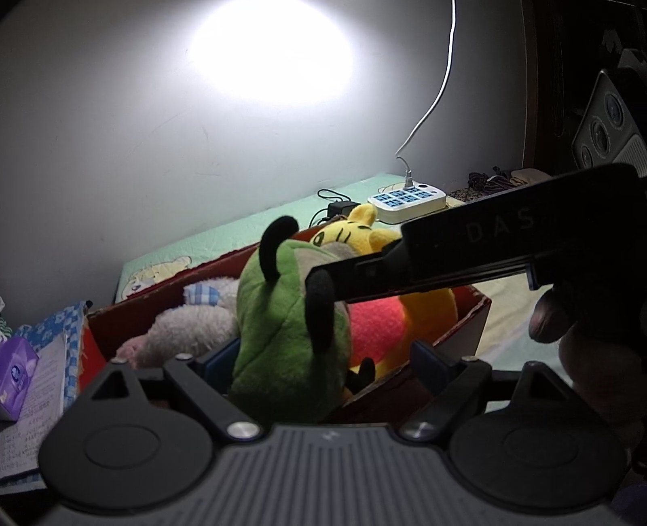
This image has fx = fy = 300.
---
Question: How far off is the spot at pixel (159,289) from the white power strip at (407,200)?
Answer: Approx. 498 mm

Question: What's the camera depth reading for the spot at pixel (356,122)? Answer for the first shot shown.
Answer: Approx. 734 mm

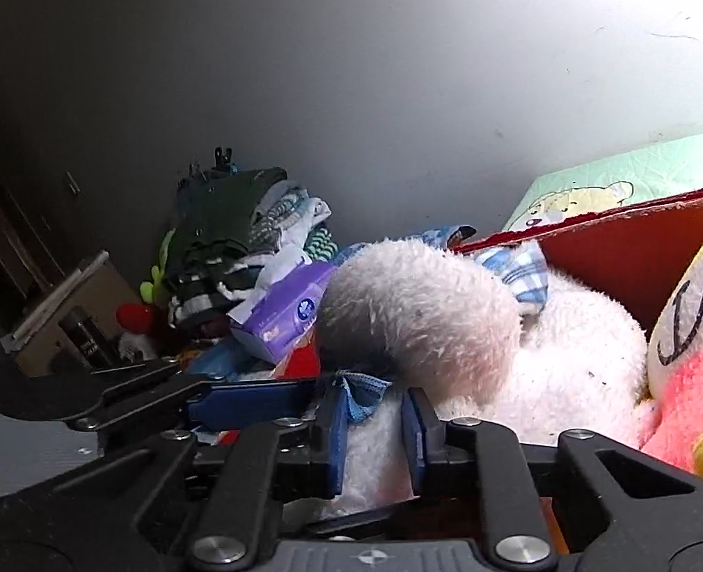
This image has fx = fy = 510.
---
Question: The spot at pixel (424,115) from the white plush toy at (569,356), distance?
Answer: Approx. 605 mm

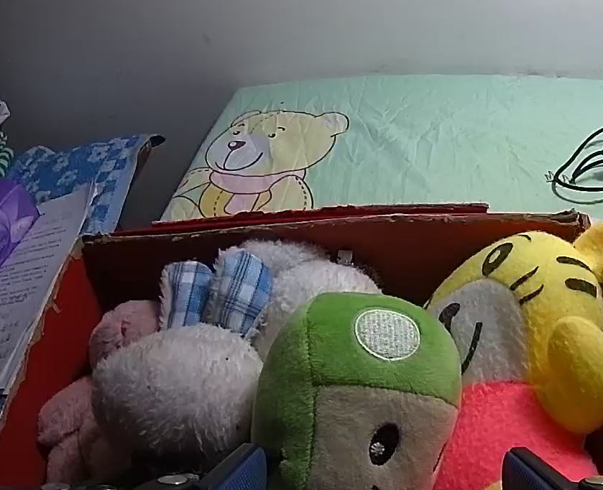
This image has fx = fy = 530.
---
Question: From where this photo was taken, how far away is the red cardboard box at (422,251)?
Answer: Approx. 278 mm

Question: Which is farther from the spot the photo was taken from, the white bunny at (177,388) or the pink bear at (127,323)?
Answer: The pink bear

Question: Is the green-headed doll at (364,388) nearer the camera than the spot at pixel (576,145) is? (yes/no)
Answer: Yes

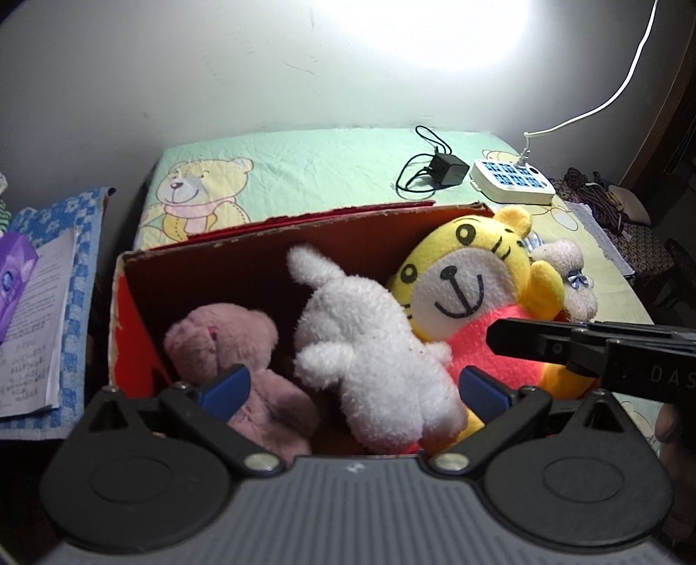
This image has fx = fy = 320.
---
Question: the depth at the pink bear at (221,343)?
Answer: Approx. 161 mm

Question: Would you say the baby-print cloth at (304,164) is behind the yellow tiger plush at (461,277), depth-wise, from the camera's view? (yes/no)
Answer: Yes

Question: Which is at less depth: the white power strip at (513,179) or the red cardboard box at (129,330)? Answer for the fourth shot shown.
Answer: The red cardboard box

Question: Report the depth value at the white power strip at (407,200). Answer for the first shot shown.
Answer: Approx. 597 mm

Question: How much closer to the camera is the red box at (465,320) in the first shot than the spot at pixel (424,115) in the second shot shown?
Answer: 557 mm

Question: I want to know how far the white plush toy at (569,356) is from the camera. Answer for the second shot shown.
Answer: Approx. 201 mm

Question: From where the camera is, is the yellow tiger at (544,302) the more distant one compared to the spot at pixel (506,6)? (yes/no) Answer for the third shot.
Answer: No

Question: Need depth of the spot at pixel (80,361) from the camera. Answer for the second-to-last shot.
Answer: Approx. 300 mm

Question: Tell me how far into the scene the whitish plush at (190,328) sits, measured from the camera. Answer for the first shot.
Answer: Approx. 157 mm

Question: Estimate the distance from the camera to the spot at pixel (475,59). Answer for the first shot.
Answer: Approx. 823 mm

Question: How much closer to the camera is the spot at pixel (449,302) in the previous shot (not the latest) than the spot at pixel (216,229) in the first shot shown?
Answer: 413 mm

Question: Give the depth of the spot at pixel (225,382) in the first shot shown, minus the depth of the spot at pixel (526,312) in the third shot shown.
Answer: -88 mm

